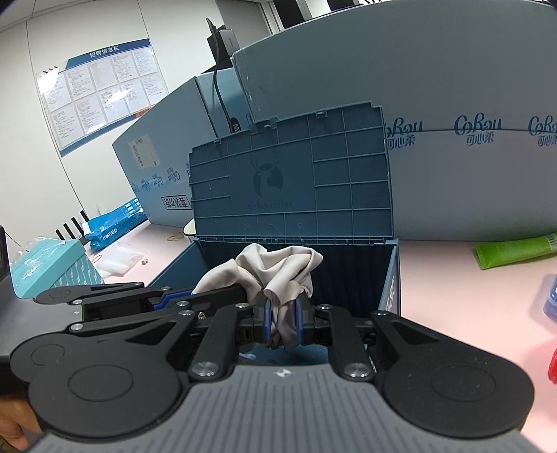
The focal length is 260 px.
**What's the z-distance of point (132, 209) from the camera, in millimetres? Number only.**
796

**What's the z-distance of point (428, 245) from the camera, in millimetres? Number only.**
284

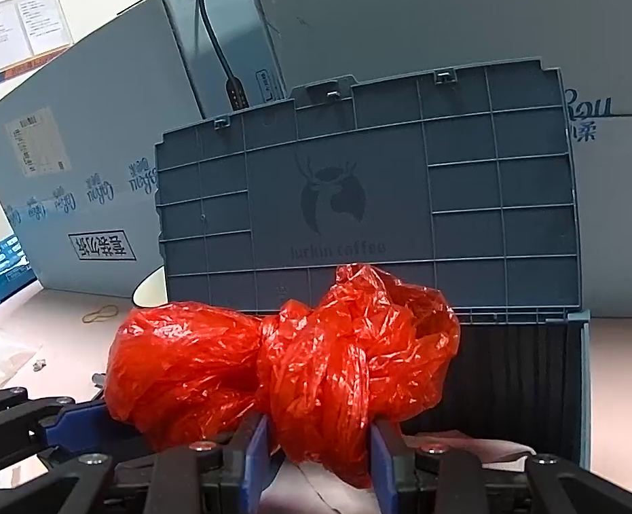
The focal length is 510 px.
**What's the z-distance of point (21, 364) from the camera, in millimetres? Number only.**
485

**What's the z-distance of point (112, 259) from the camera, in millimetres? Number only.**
540

